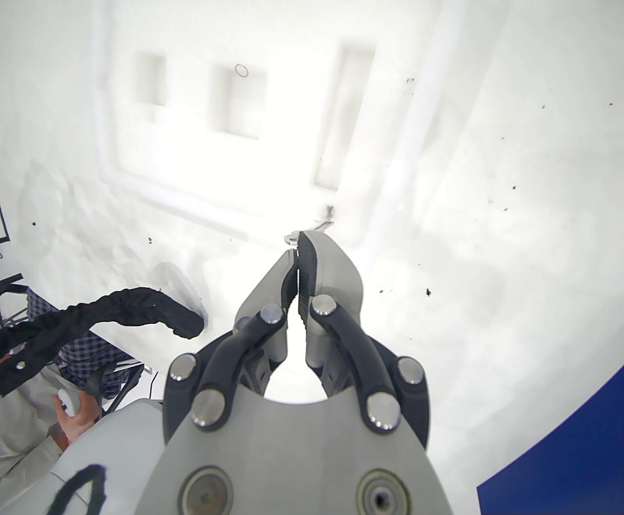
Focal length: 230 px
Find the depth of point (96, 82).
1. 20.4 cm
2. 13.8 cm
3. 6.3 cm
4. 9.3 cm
1.
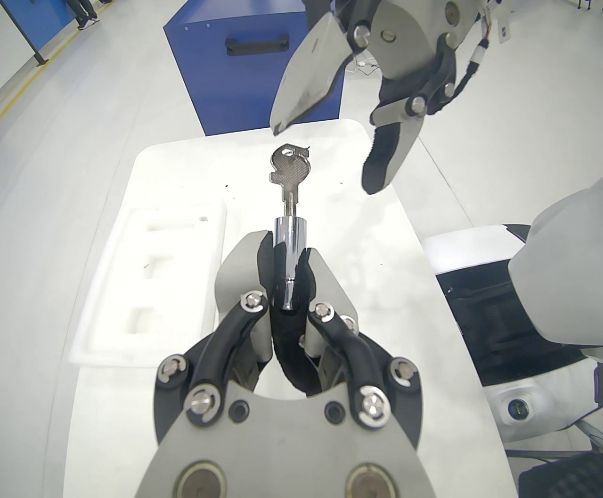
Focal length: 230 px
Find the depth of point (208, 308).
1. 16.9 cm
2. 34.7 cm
2.
